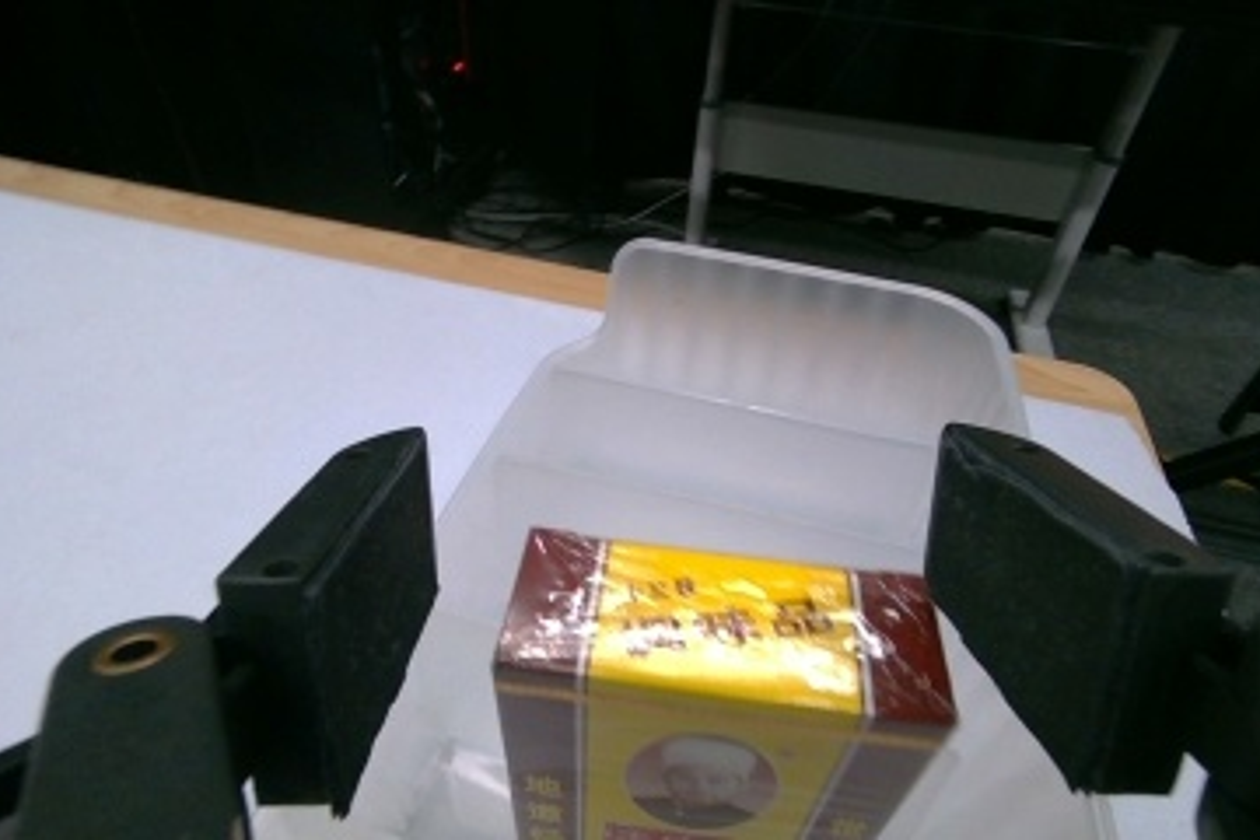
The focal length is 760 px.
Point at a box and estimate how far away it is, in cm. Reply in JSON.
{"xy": [726, 698], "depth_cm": 9.5}
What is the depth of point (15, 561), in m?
0.26
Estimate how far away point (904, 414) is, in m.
0.26
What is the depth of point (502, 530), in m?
0.22
